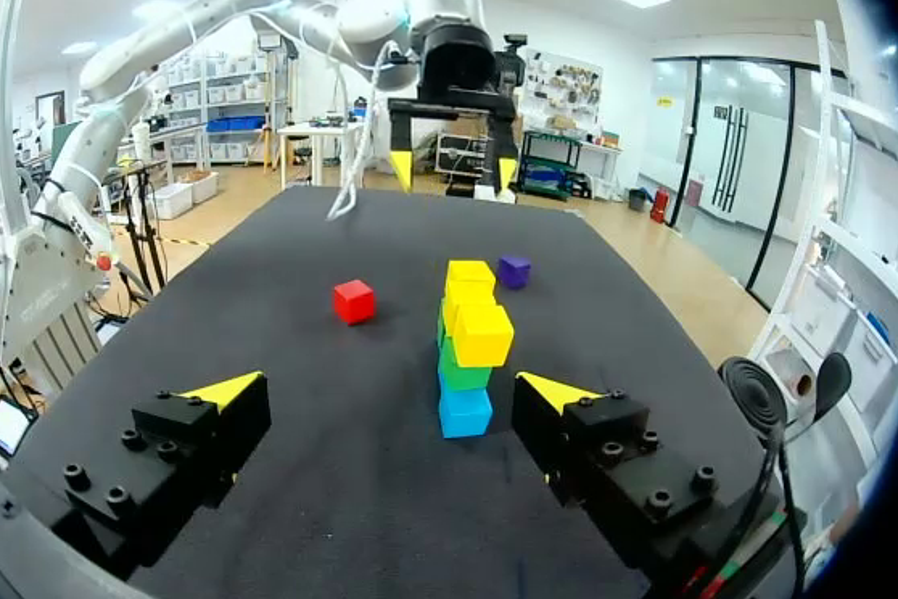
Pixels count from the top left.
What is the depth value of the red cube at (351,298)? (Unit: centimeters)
Roughly 32.1 cm.

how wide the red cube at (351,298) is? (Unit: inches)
roughly 1.6 in

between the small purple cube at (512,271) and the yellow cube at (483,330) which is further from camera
The small purple cube is deeper.

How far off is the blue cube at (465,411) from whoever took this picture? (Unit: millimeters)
The camera is 210 mm from the blue cube at (465,411).

